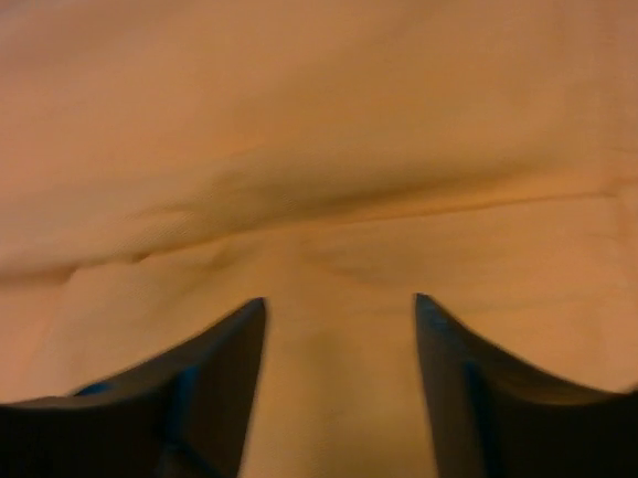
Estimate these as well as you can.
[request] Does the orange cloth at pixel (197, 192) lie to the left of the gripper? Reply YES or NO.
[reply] YES
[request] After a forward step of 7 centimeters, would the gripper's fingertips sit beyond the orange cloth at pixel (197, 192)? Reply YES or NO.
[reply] NO
